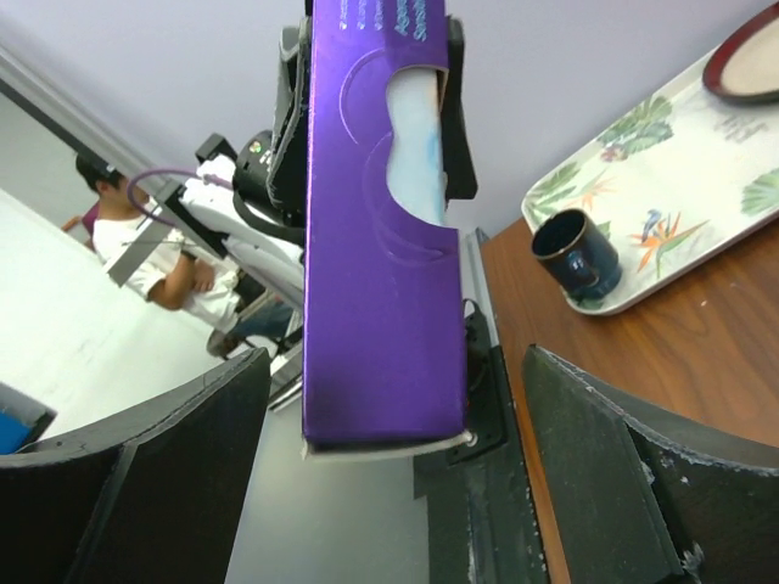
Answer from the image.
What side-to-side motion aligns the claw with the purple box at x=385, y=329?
0.2 cm to the left
